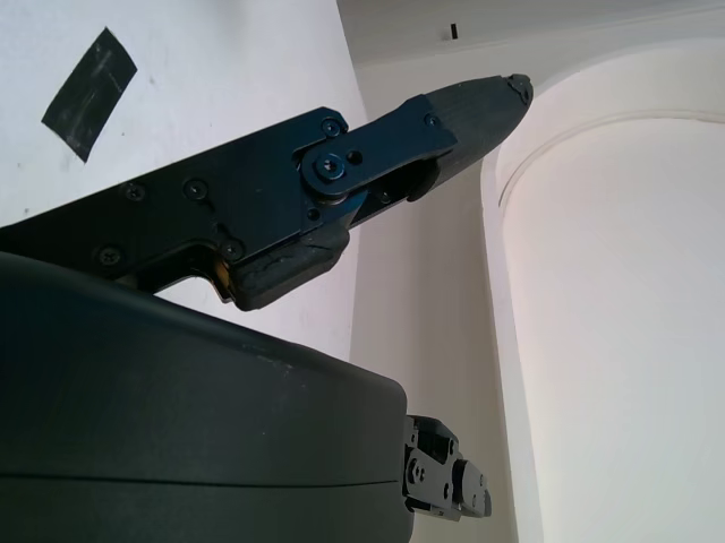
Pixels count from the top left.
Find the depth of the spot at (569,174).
73.9 centimeters
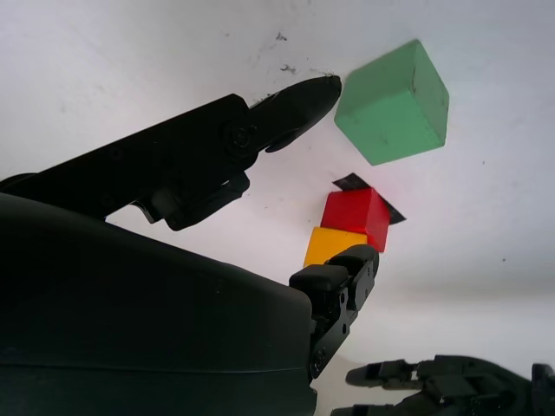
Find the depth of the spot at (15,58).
33.3 centimeters
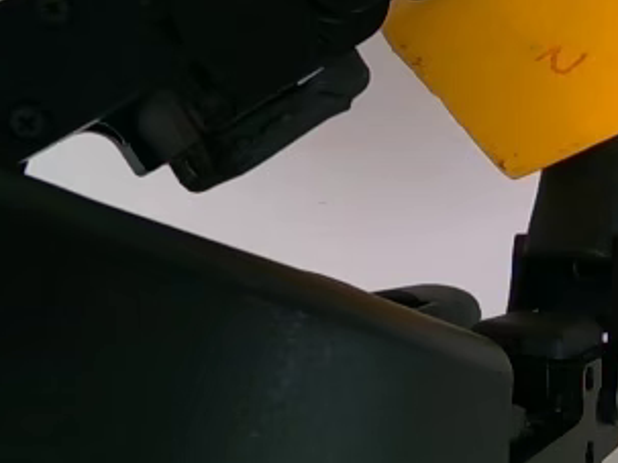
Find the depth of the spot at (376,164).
36.1 centimeters
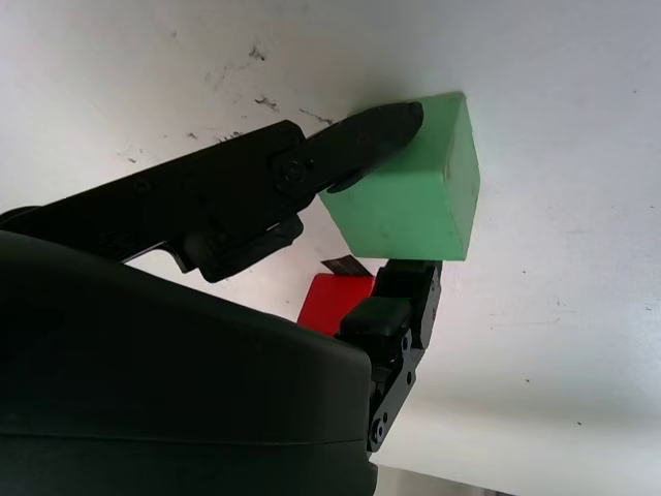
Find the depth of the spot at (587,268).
20.9 centimeters
